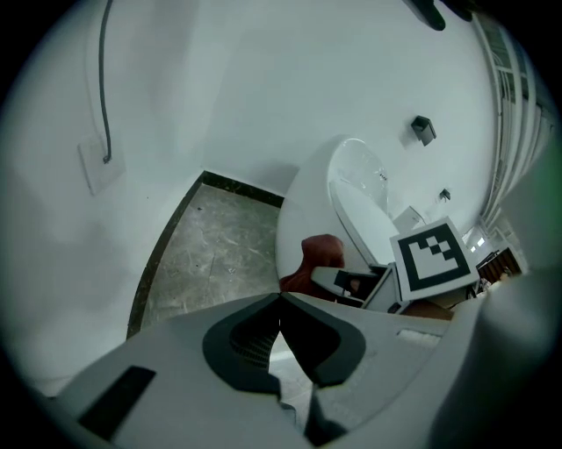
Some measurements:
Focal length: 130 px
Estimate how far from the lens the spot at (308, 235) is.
Around 38.5 centimetres
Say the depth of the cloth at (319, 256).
Around 19.8 centimetres
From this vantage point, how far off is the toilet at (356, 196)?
Around 36.4 centimetres
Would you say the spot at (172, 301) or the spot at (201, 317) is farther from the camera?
The spot at (172, 301)
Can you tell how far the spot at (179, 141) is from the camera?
Around 35.4 centimetres
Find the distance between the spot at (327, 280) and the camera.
Around 16.1 centimetres
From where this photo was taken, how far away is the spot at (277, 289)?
Around 52.9 centimetres
